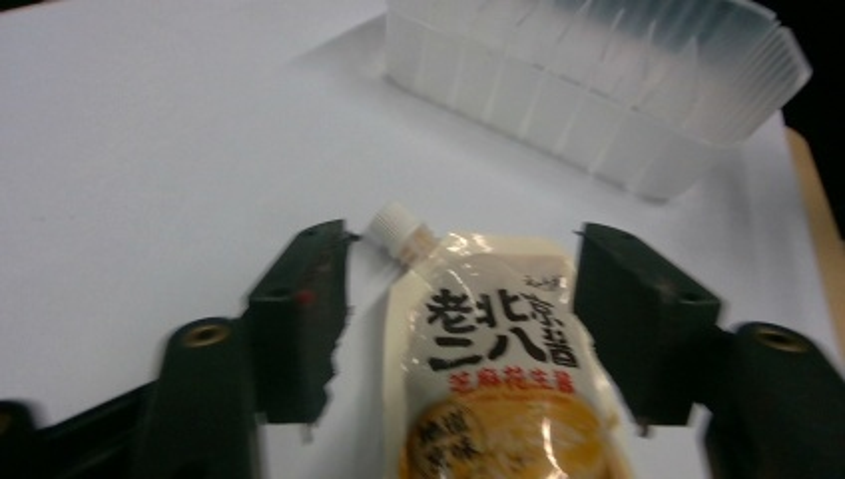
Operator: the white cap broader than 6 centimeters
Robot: No.
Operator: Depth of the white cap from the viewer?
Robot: About 18.0 centimeters.
